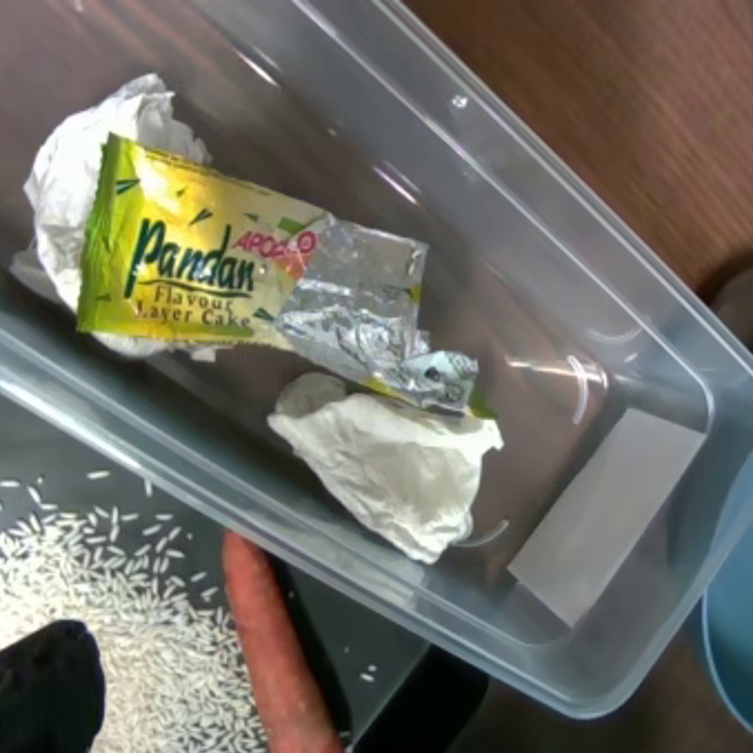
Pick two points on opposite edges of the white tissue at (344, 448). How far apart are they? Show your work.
Actual size: about 8.1 cm
Edges: (269, 420), (472, 497)
Apparent size = sqrt((472 - 269)^2 + (497 - 420)^2) = 217 px
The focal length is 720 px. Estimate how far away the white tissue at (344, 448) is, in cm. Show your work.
Distance = focal length * actual size / apparent size = 720 * 8.1 / 217 = 26.9 cm
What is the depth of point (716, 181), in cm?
33.9
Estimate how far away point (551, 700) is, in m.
0.231
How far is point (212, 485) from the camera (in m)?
0.209
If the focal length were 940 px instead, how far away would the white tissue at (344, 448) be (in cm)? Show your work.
Distance = focal length * actual size / apparent size = 940 * 8.1 / 217 = 35.1 cm
